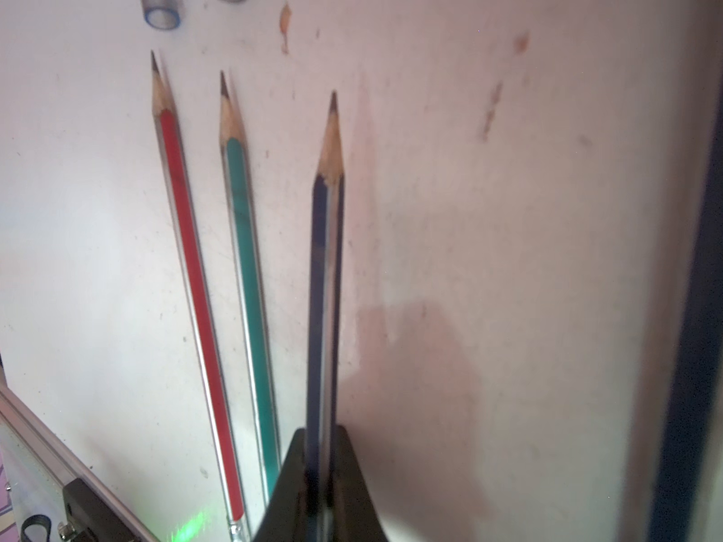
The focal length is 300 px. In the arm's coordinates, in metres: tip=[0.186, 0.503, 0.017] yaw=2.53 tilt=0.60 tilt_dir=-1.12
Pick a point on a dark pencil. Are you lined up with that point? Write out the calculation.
Dark pencil: pixel (318, 471)
Going straight down, the gripper lands at: (331, 435)
Error right in the picture ≈ 0.009 m (as if seen from straight overhead; perspective puts the point's pixel left of the landing spot)
Error up in the picture ≈ 0.009 m (as if seen from straight overhead; perspective puts the point's pixel below the landing spot)
Picture right, in the arm's axes = (cos(yaw), sin(yaw)) = (cos(2.53), sin(2.53)) = (-0.819, 0.574)
Picture up, in the arm's axes = (-sin(yaw), cos(yaw)) = (-0.574, -0.819)
Move = error right × picture right + error up × picture up = 0.009 × (-0.819, 0.574) + 0.009 × (-0.574, -0.819) = (-0.013, -0.002) m
Goal = tip + move = (0.186, 0.503) + (-0.013, -0.002) = (0.173, 0.501) m
Distance to move = √((-0.013)² + (-0.002)²) = 0.013 m
Lined up (within 0.02 m)? 0.013 < 0.02, so yes
